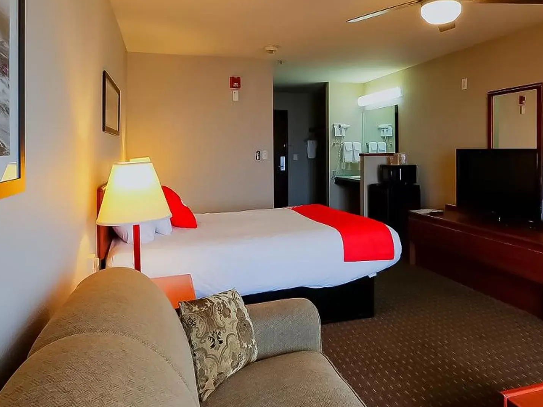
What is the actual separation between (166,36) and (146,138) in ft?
4.02

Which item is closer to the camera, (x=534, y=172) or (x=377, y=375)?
(x=377, y=375)

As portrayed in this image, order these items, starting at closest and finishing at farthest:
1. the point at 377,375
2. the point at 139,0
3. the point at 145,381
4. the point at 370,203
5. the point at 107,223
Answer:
the point at 145,381
the point at 107,223
the point at 377,375
the point at 139,0
the point at 370,203

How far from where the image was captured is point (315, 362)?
171 cm

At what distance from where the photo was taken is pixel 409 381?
235 cm

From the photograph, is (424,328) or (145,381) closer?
(145,381)

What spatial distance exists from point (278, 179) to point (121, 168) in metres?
5.66

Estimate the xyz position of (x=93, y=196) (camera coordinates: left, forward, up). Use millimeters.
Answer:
(978, 2460, 68)

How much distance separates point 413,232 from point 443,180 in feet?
2.67

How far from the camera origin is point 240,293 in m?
2.63

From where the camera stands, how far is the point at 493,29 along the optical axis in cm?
340

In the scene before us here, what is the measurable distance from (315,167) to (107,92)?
5.32 metres

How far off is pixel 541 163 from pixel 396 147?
2.50m

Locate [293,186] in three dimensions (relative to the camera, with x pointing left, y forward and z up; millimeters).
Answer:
(-487, 7839, 391)

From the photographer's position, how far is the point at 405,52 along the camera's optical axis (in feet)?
14.3

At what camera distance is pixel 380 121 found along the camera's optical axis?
19.6 feet

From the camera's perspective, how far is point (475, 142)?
4.14 meters

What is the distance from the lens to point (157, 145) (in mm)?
4708

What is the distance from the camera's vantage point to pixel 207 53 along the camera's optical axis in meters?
4.57

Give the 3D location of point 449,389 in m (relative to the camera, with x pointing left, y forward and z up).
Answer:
(-0.96, 2.24, -0.96)

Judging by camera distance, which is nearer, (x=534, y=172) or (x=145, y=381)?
(x=145, y=381)

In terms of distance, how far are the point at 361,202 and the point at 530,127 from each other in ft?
8.20

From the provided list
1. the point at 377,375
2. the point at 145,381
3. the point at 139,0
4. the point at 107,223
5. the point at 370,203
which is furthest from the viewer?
the point at 370,203
